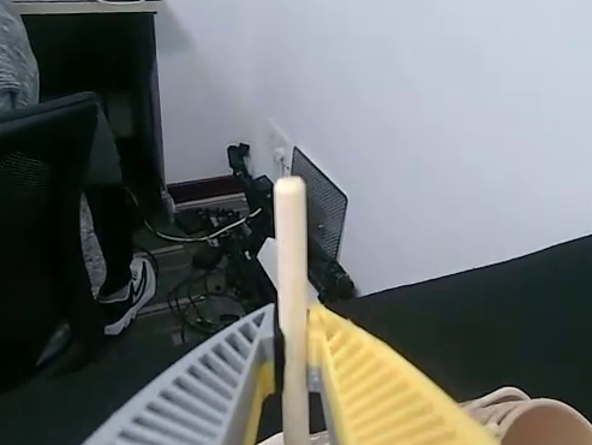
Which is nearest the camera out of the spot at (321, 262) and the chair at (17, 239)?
the chair at (17, 239)
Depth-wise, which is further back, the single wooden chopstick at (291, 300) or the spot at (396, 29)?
the spot at (396, 29)
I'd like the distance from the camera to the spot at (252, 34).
1.602 metres
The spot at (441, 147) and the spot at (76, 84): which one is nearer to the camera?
the spot at (441, 147)
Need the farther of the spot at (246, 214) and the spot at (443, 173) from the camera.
the spot at (246, 214)
